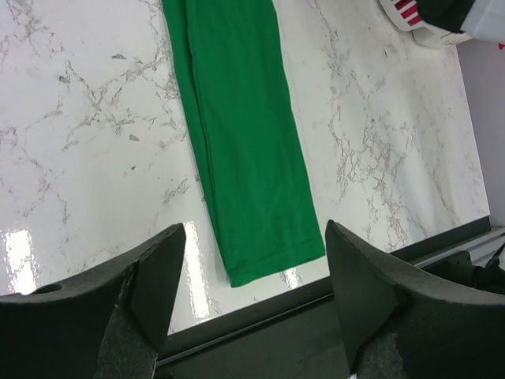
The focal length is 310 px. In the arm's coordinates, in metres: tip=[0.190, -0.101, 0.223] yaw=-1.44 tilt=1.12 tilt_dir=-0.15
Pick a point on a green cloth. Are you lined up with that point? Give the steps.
Green cloth: pixel (225, 39)
Spot straight below the gripper: (158, 237)
Gap right in the image ≈ 0.069 m
Gap up in the image ≈ 0.254 m
Image right, in the arm's axes = (cos(yaw), sin(yaw)) = (cos(-1.44), sin(-1.44)) = (0.130, -0.991)
Image up, in the arm's axes = (-sin(yaw), cos(yaw)) = (0.991, 0.130)
Move = gap right * image right + gap up * image up = 0.069 * (0.130, -0.991) + 0.254 * (0.991, 0.130) = (0.261, -0.035) m
Target = tip + move = (0.190, -0.101) + (0.261, -0.035) = (0.451, -0.136) m
Distance to move = sqrt(0.261^2 + (-0.035)^2) = 0.263 m
Lined up (within 0.02 m)? 0.263 >= 0.02, so no
